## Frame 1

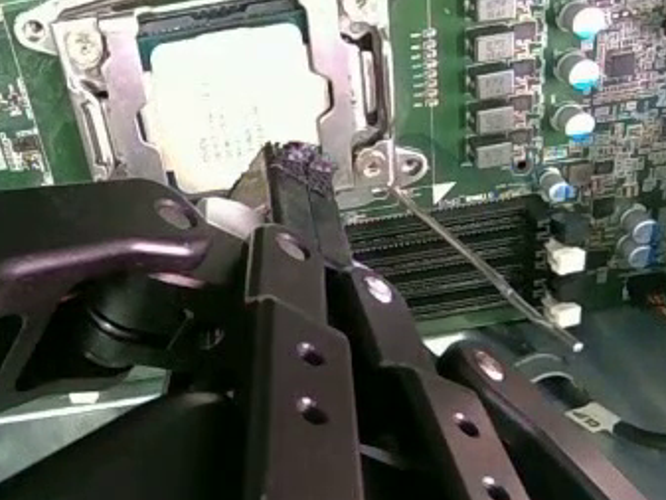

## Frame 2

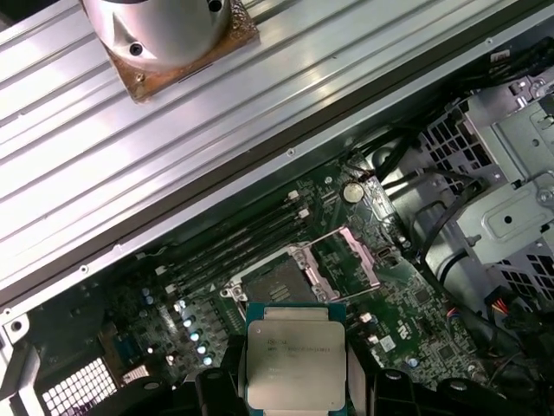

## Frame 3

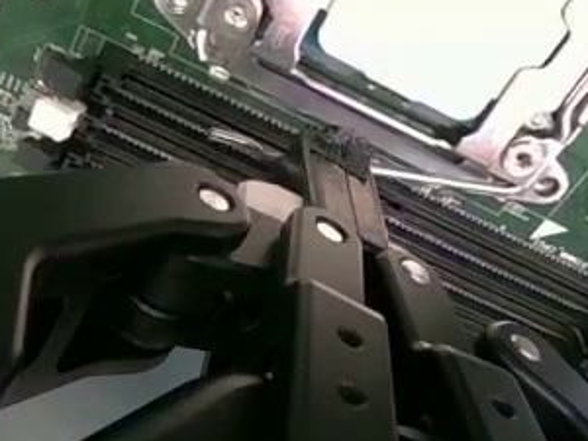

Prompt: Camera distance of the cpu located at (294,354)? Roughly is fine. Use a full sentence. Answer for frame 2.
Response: Looking through the camera, the cpu located at (294,354) is about 14 cm away.

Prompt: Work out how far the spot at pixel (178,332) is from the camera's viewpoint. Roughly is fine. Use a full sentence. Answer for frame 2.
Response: The z-distance from the camera to the spot at pixel (178,332) is 34 cm.

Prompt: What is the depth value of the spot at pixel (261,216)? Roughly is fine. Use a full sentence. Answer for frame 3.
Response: The camera sees the spot at pixel (261,216) at a depth of 12 cm.

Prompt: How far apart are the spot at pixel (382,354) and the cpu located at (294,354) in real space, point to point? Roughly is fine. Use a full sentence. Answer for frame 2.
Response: A straight line from the spot at pixel (382,354) to the cpu located at (294,354) would be 23 cm long.

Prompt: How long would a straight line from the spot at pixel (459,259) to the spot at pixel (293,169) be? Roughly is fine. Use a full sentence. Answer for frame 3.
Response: The 3D distance between the spot at pixel (459,259) and the spot at pixel (293,169) comes to 6 cm.

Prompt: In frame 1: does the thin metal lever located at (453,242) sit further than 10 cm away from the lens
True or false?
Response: true

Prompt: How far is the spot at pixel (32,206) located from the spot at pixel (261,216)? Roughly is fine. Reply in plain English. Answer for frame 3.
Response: Straight-line distance, the spot at pixel (32,206) to the spot at pixel (261,216): 4 cm.

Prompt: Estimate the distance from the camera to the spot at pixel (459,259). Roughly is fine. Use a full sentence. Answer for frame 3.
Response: From where the picture was taken, the spot at pixel (459,259) is about 19 cm away.

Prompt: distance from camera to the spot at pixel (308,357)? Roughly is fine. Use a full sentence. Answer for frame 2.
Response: The spot at pixel (308,357) has a depth from the camera of 14 cm.

